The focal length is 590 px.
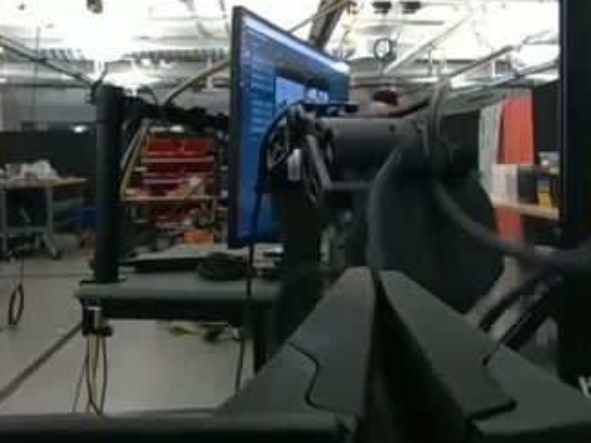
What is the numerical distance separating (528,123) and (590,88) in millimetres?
3110

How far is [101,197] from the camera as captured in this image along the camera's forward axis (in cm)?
120.2

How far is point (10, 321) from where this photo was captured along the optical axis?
421.7cm

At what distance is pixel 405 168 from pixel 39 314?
4625 millimetres

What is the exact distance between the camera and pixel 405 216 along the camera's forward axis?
0.859ft

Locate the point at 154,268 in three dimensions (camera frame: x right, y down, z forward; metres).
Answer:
(-0.303, 0.101, 1.295)

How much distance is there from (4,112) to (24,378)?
2.92m

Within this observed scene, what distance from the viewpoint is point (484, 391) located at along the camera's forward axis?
6.3 centimetres

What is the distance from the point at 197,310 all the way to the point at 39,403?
2.28 meters

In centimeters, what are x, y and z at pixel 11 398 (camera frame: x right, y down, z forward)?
(-141.9, 88.4, 305.7)

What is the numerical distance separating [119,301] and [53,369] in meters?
2.61

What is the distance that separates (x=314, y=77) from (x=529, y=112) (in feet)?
8.73

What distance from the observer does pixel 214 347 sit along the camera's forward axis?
12.229ft

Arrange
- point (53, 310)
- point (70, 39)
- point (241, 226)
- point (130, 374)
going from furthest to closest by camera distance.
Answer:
point (70, 39) > point (53, 310) > point (130, 374) > point (241, 226)

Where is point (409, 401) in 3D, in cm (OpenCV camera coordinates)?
(1.6, 2.5, 8.2)

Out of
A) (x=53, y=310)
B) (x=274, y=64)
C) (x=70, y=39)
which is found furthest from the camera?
(x=70, y=39)

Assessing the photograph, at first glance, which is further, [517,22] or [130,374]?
[517,22]

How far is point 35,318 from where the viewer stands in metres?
4.32

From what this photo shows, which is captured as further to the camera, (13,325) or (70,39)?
(70,39)

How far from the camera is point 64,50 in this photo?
5.13 metres

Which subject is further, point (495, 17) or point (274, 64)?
point (495, 17)

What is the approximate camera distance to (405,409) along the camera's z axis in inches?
3.29

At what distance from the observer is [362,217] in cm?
28.8
